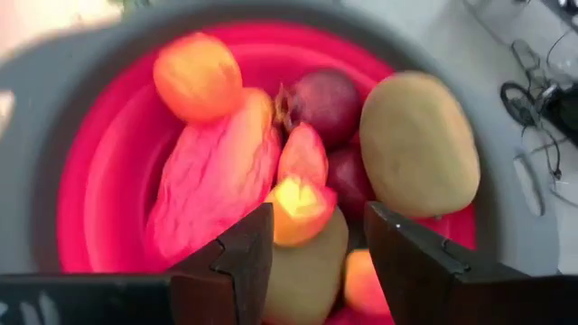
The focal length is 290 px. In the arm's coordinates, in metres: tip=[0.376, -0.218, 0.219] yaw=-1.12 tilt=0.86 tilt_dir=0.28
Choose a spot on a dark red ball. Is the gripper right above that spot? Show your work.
Dark red ball: pixel (326, 99)
Spot straight below the gripper: (309, 223)
Offset right in the picture ~ 0.009 m
Offset up in the picture ~ 0.062 m
Picture right, in the arm's axes = (cos(yaw), sin(yaw)) = (cos(-1.12), sin(-1.12)) = (0.436, -0.900)
Picture up, in the arm's axes = (-sin(yaw), cos(yaw)) = (0.900, 0.436)
Move = offset right * picture right + offset up * picture up = 0.009 * (0.436, -0.900) + 0.062 * (0.900, 0.436) = (0.060, 0.019) m
Goal = tip + move = (0.376, -0.218) + (0.060, 0.019) = (0.436, -0.199) m
Distance to move = sqrt(0.060**2 + 0.019**2) = 0.063 m
Lined up (within 0.02 m)? 0.063 >= 0.02, so no
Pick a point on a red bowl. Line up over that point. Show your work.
Red bowl: pixel (90, 181)
Spot straight below the gripper: (309, 223)
Offset right in the picture ~ -0.090 m
Offset up in the picture ~ 0.014 m
Picture right, in the arm's axes = (cos(yaw), sin(yaw)) = (cos(-1.12), sin(-1.12)) = (0.436, -0.900)
Picture up, in the arm's axes = (-sin(yaw), cos(yaw)) = (0.900, 0.436)
Move = offset right * picture right + offset up * picture up = -0.090 * (0.436, -0.900) + 0.014 * (0.900, 0.436) = (-0.027, 0.087) m
Goal = tip + move = (0.376, -0.218) + (-0.027, 0.087) = (0.349, -0.131) m
Distance to move = sqrt((-0.027)**2 + 0.087**2) = 0.091 m
Lined up before the move (within 0.02 m)? 0.091 >= 0.02, so no
